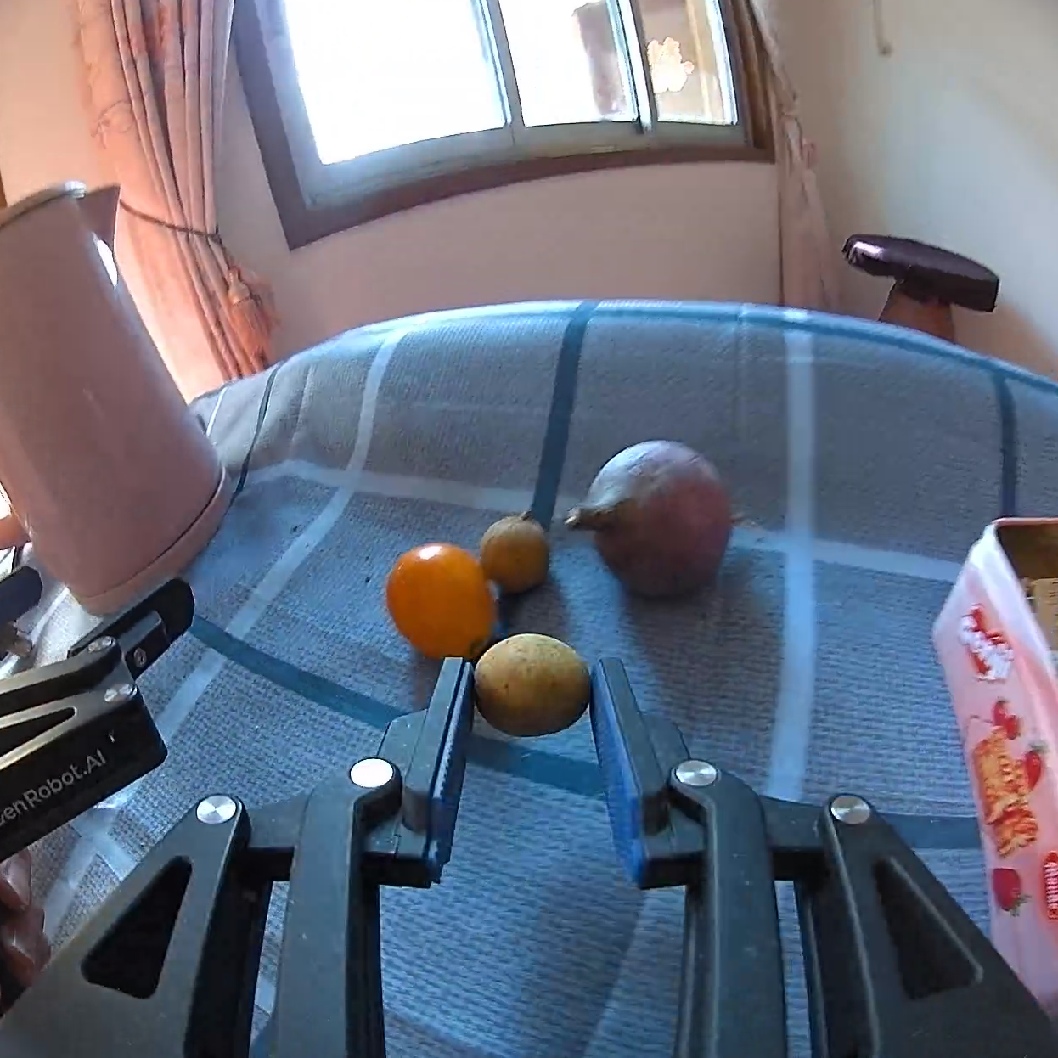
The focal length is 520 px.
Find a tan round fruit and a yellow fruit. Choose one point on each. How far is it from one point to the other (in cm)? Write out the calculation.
Tan round fruit: pixel (532, 688), depth ≈ 11.1 cm
Yellow fruit: pixel (438, 596), depth ≈ 16.2 cm
Offset across the image ≈ 3.2 cm
Depth offset = 16.2 - 11.1 = 5.1 cm
Straight-line distance = sqrt(offset across the image^2 + depth offset^2) = sqrt(3.2^2 + 5.1^2) = 6.0 cm
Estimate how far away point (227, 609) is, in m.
0.201
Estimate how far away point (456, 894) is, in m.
0.115
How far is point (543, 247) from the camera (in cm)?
115.2
